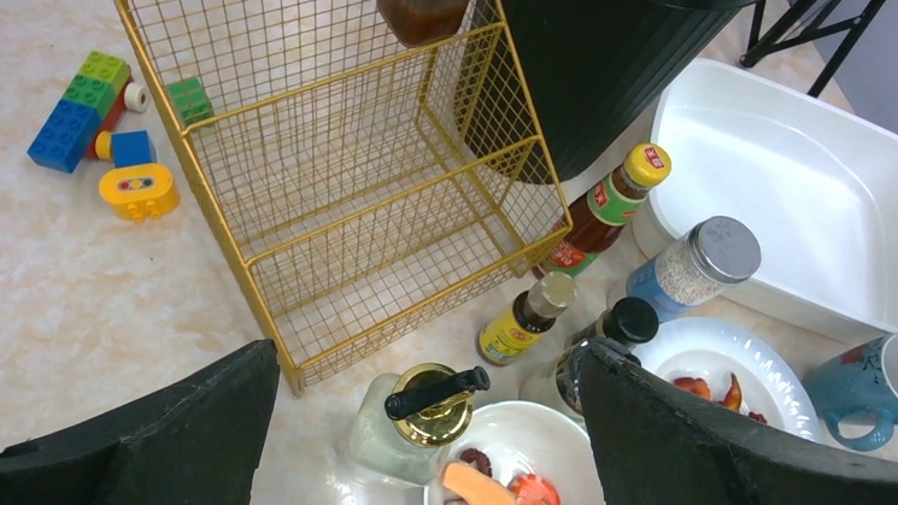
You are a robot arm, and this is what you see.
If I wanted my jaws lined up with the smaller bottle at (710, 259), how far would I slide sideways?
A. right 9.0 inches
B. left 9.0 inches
A.
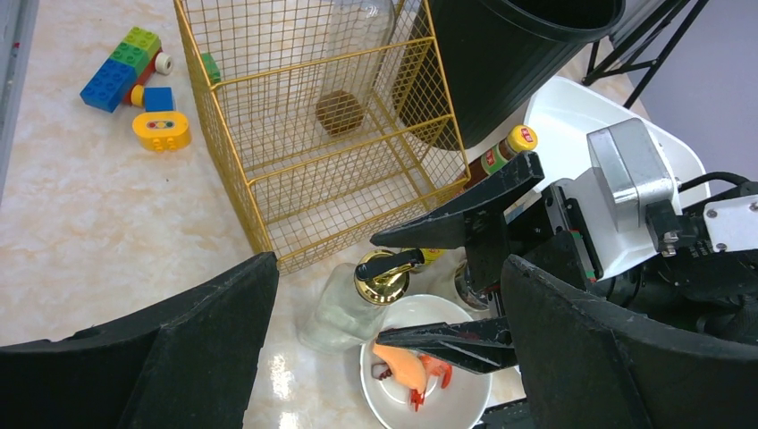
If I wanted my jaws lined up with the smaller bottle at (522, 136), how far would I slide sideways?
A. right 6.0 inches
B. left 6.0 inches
A.
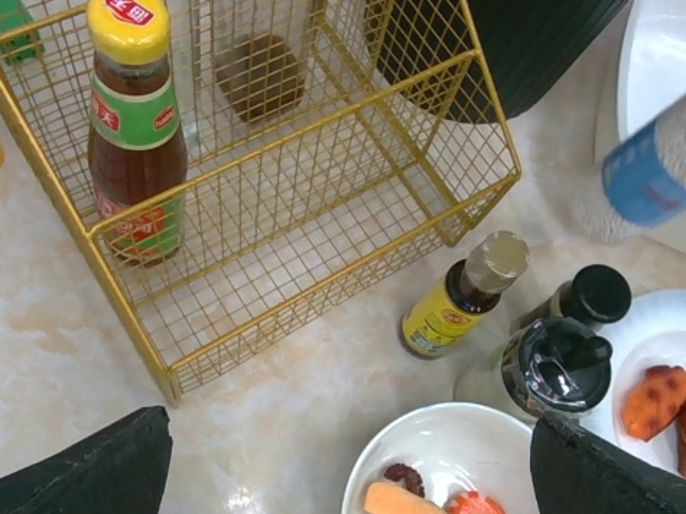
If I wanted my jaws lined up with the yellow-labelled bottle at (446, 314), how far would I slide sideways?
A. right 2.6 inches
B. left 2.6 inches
A.
